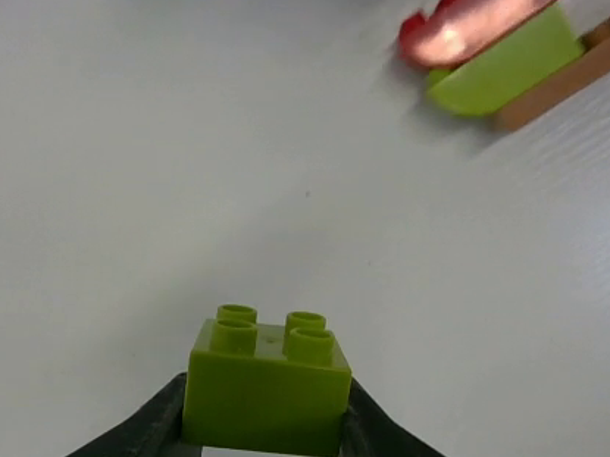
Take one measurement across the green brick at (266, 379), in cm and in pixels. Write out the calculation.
Real size ≈ 3.2 cm
Edges: (189, 372), (348, 388)
Size in pixels = sqrt((348 - 189)^2 + (388 - 372)^2) = 160 px
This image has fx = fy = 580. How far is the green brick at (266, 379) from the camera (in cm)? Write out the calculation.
Distance = focal length * real size / size in pixels = 580 * 3.2 / 160 = 11.6 cm
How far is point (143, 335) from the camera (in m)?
0.271
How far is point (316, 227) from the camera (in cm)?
24.4
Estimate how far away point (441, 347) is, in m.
0.252
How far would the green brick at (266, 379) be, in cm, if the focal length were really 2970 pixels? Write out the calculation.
Distance = focal length * real size / size in pixels = 2970 * 3.2 / 160 = 59.4 cm
